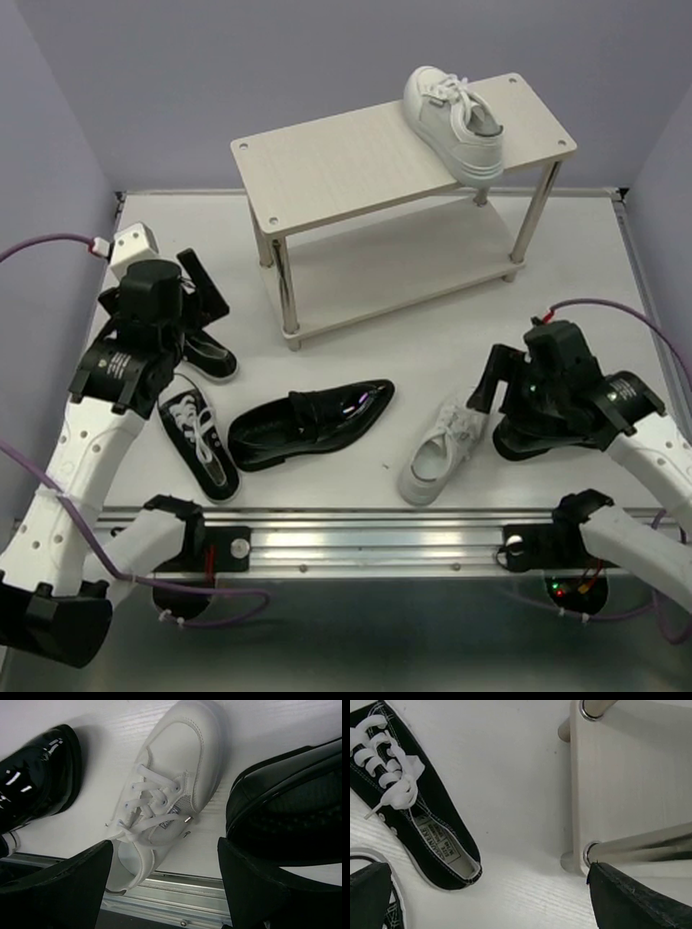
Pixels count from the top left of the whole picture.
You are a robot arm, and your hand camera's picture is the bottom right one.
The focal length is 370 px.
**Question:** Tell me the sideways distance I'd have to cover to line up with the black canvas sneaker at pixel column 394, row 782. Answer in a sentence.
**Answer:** The lateral shift required before the jaws line up with the black canvas sneaker at pixel column 394, row 782 is 8.7 cm to the left.

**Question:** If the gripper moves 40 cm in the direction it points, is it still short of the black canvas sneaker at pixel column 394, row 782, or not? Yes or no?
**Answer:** No.

